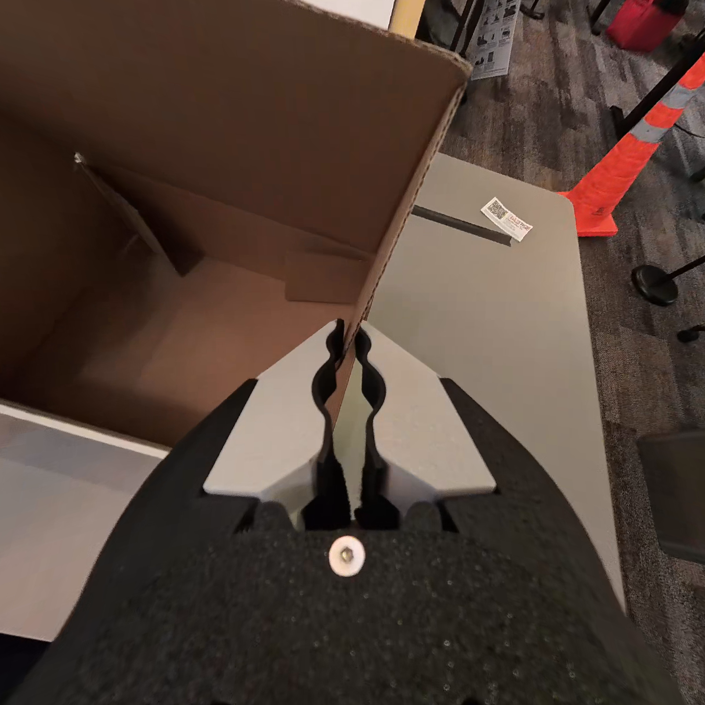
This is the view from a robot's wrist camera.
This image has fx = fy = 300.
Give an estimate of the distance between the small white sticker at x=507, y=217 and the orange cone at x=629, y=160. 1323 mm
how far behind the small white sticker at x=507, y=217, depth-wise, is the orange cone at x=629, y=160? 749 mm
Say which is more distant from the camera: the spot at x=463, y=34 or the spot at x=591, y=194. the spot at x=463, y=34
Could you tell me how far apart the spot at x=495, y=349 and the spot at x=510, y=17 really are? 2110 mm
